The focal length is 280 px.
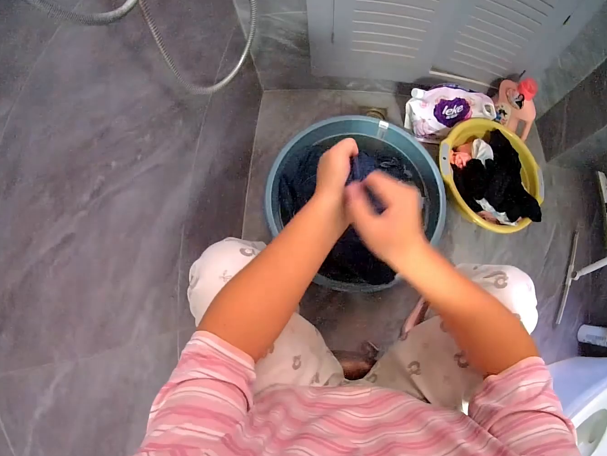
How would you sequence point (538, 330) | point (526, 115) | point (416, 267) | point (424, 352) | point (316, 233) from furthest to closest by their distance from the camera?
point (538, 330) → point (526, 115) → point (424, 352) → point (316, 233) → point (416, 267)

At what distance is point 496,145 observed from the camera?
27.98 inches

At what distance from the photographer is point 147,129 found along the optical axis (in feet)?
1.171

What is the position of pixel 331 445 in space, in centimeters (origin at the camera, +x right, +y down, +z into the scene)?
(2.6, 25.4, 25.5)

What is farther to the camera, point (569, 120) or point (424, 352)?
point (569, 120)

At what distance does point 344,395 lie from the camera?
1.248ft

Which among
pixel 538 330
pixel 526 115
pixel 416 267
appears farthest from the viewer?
pixel 538 330

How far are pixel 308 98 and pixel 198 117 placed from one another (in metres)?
0.514

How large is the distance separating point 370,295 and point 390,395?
1.536 ft

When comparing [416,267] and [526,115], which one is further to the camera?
[526,115]

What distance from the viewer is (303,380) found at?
0.415 meters

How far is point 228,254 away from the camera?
1.243 feet

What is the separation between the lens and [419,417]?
274 mm

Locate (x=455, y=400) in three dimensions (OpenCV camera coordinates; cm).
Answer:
(23.7, 27.7, 33.7)

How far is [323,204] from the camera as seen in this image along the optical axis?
1.052ft

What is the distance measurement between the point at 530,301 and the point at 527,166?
0.621 metres

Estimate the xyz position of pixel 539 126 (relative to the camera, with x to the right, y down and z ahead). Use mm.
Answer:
(1025, -471, 850)

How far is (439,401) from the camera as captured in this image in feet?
1.153

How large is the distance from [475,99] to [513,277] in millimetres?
597

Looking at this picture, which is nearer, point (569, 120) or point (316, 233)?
point (316, 233)

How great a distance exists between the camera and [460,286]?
28.2 cm

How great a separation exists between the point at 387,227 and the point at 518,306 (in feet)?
0.815

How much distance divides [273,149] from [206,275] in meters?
0.633
